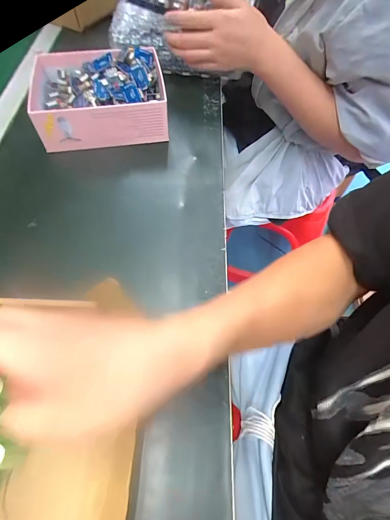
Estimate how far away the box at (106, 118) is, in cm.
40.0
